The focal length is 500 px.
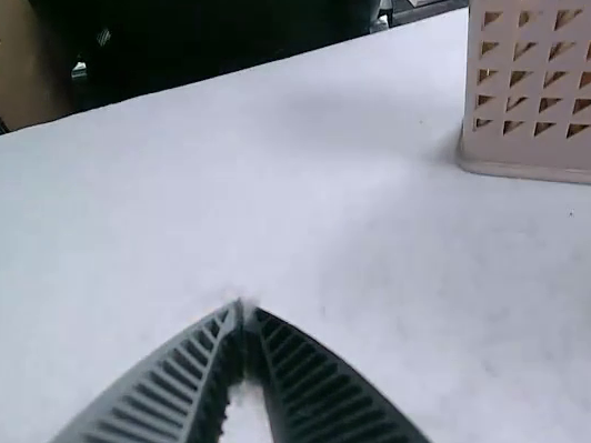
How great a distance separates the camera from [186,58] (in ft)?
2.139

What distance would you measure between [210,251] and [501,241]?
135 millimetres

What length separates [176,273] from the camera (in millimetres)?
245

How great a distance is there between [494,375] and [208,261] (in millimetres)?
133

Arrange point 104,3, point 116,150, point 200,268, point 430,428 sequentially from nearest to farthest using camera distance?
1. point 430,428
2. point 200,268
3. point 116,150
4. point 104,3

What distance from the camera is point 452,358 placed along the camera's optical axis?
204 millimetres

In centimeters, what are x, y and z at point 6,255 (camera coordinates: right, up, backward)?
(-15.9, -1.9, -27.0)

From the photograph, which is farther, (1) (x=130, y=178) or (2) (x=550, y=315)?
(1) (x=130, y=178)

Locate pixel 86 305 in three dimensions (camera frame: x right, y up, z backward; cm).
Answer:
(-10.1, -4.1, -23.9)

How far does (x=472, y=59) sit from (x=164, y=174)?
177mm

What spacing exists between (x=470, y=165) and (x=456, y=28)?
0.171 m

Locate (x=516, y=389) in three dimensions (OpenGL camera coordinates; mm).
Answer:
(81, -62, -194)

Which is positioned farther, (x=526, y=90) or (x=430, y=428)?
(x=526, y=90)

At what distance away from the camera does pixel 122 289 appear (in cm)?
24.3

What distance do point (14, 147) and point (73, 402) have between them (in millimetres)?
213

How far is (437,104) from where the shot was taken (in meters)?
0.305

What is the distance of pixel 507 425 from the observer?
0.187 metres

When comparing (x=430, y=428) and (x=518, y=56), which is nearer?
(x=430, y=428)

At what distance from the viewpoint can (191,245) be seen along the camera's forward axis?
255 mm

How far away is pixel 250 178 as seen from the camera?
0.920ft

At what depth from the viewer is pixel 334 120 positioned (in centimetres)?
30.5

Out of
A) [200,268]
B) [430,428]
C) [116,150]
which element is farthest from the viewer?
[116,150]
